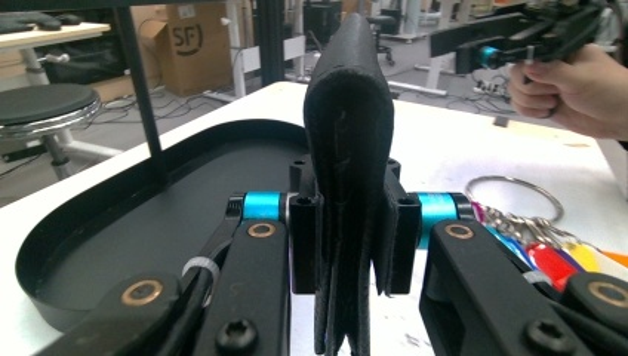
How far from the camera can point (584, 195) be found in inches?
13.22

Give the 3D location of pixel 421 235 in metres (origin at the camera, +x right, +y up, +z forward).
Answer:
(0.027, -0.014, 0.080)

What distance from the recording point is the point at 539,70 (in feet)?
0.92

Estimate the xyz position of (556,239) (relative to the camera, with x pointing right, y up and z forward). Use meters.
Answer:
(0.202, -0.051, 0.266)

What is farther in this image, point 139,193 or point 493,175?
point 493,175

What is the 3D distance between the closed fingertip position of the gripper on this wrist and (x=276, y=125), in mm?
315

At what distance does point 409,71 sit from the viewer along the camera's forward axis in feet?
10.38

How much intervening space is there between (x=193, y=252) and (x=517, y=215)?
11.74 inches

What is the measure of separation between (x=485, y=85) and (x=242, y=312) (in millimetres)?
3078

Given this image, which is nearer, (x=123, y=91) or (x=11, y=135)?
(x=11, y=135)

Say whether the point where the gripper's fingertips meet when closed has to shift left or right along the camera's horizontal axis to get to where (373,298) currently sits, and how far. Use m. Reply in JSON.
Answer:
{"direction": "right", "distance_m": 0.032}

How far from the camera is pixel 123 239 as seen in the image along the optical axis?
0.900 feet

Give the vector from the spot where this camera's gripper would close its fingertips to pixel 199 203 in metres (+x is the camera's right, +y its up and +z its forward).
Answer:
(-0.123, -0.018, 0.204)

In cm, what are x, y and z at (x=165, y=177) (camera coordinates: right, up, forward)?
(-15.6, 0.1, 33.6)

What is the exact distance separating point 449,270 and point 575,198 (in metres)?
0.36

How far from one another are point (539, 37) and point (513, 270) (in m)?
0.29

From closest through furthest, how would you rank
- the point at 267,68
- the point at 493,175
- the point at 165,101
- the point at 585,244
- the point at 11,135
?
the point at 585,244
the point at 493,175
the point at 11,135
the point at 267,68
the point at 165,101

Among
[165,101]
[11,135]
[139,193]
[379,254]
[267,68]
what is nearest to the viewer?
[379,254]

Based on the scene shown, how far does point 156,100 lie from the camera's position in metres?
2.42

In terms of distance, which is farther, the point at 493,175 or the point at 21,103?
the point at 21,103

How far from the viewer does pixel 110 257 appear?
0.26 m

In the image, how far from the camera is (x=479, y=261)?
6.1cm

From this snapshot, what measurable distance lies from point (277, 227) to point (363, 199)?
2.2cm

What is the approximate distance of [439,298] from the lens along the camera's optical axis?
0.07 meters

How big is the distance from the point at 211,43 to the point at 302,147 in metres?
2.35

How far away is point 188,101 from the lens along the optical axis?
2.41m

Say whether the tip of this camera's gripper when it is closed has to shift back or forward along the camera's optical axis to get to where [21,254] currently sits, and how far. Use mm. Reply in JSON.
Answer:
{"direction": "forward", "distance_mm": 104}
